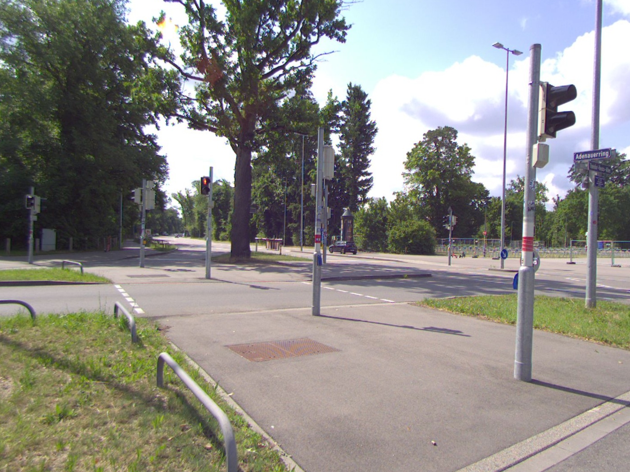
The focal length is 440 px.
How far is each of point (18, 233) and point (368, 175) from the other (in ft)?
159

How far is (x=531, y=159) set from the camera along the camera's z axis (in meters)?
4.68

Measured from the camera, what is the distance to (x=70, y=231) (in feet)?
98.6

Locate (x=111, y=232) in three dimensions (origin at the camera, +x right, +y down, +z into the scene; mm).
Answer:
(-18520, -324, 40061)

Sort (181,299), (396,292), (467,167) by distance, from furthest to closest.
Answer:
1. (467,167)
2. (396,292)
3. (181,299)

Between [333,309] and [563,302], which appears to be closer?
[333,309]

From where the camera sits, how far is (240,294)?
10337 mm

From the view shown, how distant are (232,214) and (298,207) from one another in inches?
2140

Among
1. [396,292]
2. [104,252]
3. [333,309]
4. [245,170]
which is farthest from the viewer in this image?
[104,252]

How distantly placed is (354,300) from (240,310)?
2952mm

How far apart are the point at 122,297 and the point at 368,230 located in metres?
50.0

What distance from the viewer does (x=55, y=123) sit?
29359 mm

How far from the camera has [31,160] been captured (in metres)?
29.7

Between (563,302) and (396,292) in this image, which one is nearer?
(563,302)

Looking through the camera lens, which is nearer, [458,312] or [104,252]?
[458,312]

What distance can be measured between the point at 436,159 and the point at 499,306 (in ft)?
231

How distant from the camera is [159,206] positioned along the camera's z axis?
213ft

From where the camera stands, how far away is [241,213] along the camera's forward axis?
22.3m

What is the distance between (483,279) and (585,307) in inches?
270

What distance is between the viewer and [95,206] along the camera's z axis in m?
38.8

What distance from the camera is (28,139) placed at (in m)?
26.1

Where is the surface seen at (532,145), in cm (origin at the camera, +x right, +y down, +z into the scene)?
(228, -92, 463)

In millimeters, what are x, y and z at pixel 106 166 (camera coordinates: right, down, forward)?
(-14807, -4783, 31257)
